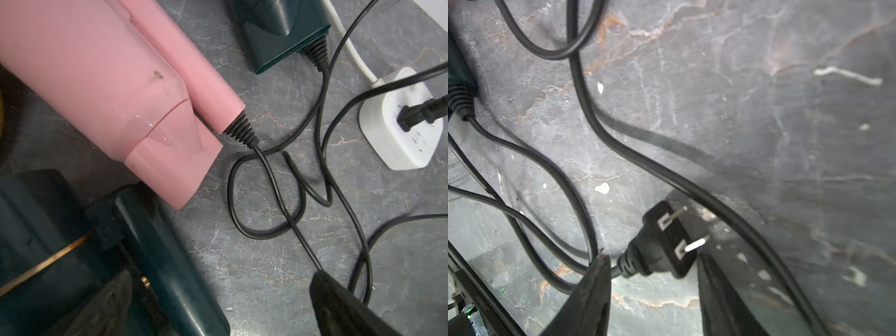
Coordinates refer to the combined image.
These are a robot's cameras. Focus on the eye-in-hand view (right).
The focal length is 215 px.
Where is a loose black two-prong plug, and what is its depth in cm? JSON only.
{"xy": [663, 241], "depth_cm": 9.1}
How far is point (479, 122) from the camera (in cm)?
21.5
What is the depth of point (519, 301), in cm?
22.7
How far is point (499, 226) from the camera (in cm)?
22.7
